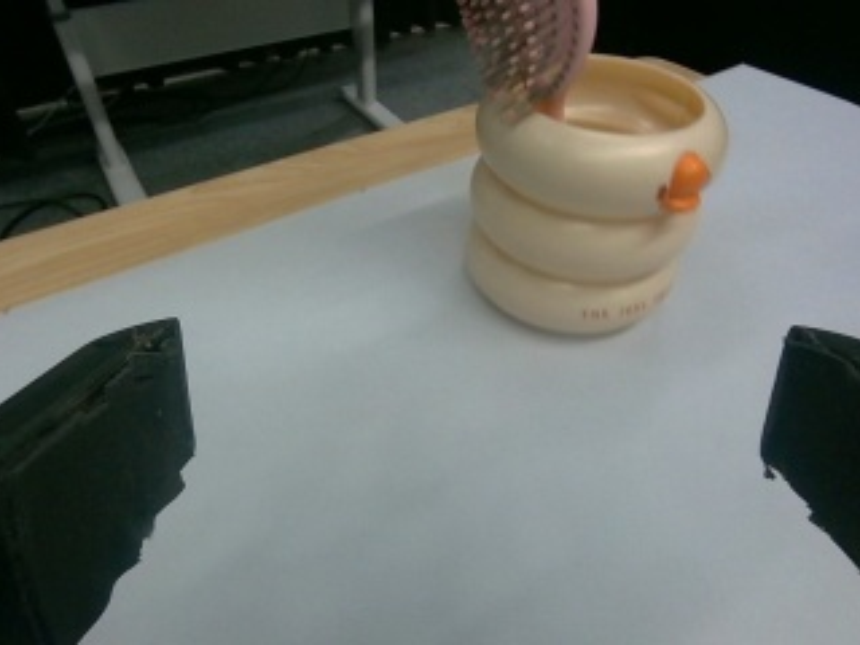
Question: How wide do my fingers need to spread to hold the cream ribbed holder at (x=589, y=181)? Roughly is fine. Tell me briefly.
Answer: Best guess: 96 mm.

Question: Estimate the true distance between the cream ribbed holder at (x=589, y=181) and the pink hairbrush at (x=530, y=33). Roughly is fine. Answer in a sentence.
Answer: I get 56 mm.

